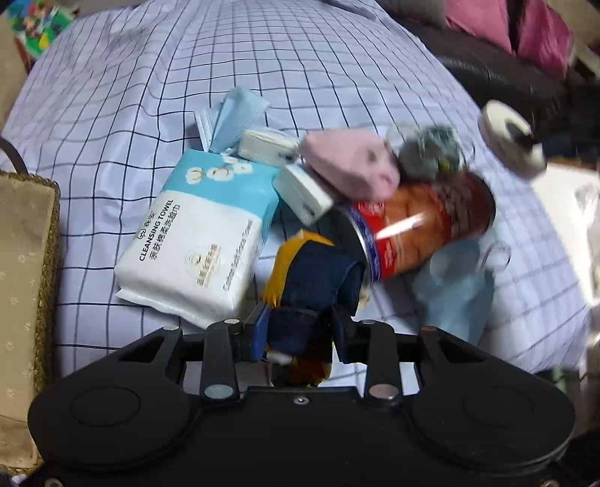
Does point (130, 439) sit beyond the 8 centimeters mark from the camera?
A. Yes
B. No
B
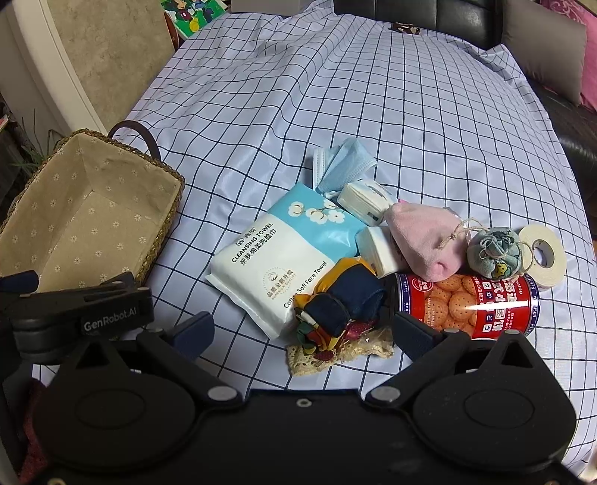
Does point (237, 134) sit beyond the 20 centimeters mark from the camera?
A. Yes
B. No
A
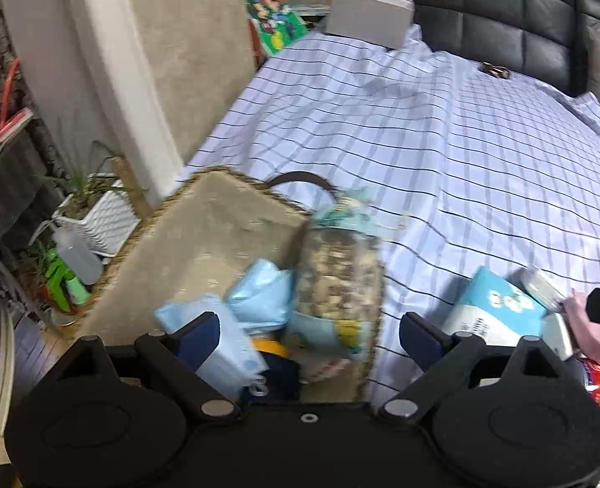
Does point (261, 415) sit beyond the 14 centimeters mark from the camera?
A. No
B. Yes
A
